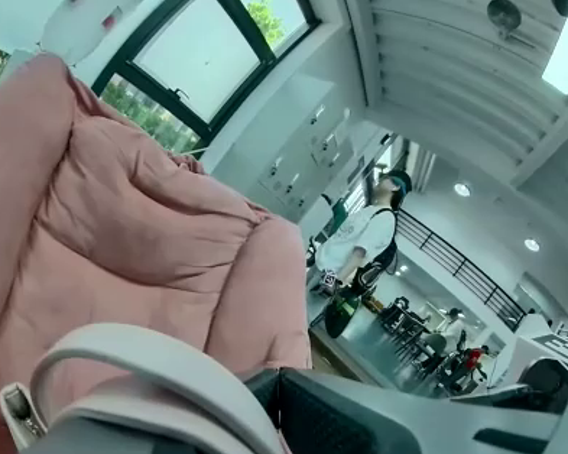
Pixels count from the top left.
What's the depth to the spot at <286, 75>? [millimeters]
1733
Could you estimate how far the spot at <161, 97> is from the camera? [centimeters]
139.6
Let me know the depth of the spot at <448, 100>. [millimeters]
1940
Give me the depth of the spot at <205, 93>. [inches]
63.7
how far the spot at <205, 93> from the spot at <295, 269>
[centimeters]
176.3
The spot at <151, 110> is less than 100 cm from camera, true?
no
